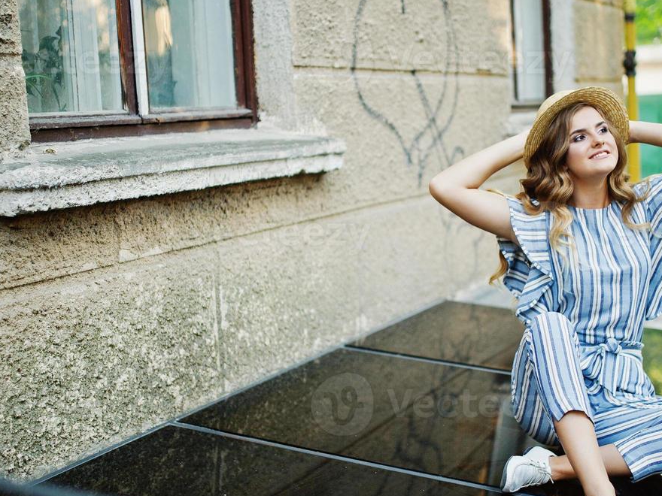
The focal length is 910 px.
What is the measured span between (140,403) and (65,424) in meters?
0.32

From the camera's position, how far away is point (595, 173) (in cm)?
259

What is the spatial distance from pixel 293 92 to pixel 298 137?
0.63 ft

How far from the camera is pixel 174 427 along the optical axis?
3.10m

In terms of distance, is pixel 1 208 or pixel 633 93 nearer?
pixel 1 208

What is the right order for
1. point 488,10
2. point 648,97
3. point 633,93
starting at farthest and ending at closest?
point 648,97 → point 633,93 → point 488,10

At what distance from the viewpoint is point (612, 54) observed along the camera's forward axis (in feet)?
23.3

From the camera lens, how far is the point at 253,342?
3.58 meters

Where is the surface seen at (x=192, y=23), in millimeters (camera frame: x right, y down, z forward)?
(-525, -859, 3529)

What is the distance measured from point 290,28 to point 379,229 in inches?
43.4

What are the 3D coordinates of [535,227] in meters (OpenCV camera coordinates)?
(0.60, -0.06, 2.64)

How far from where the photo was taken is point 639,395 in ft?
8.59

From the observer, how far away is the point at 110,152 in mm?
2935

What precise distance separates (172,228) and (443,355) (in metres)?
1.36

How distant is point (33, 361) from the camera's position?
8.69ft

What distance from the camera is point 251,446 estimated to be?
9.52ft

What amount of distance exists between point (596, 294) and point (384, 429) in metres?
0.88

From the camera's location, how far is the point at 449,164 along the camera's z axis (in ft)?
16.1

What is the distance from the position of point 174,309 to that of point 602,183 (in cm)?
150

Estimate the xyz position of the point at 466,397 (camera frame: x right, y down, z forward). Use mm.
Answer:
(506, 556, 3348)

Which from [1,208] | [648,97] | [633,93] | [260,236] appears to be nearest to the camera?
[1,208]

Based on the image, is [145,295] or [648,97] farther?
[648,97]

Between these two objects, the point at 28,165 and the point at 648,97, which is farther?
the point at 648,97
